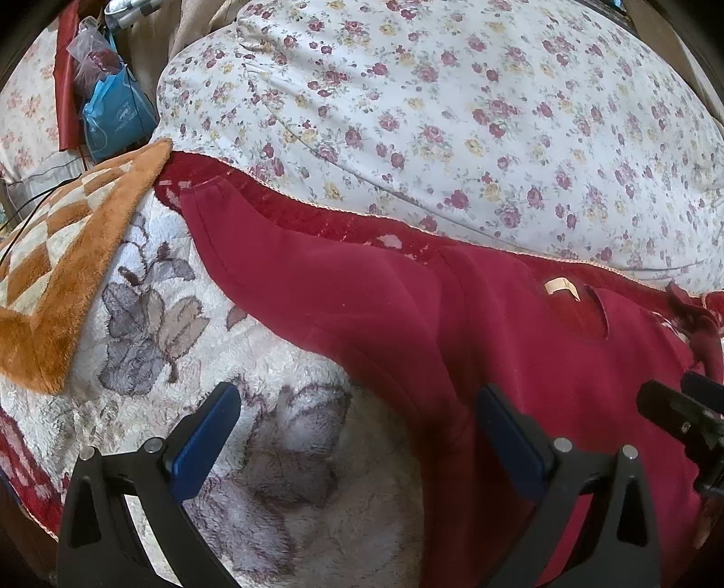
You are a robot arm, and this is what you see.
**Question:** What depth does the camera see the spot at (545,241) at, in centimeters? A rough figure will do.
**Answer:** 33 centimeters

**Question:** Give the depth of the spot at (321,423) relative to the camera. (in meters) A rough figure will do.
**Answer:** 0.14 meters

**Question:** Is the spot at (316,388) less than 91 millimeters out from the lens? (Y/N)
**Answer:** N

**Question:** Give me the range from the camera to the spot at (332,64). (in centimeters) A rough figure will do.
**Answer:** 32 centimeters

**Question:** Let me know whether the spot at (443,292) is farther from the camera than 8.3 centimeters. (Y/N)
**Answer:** Y

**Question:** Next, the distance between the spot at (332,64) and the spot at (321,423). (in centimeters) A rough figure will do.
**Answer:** 48 centimeters

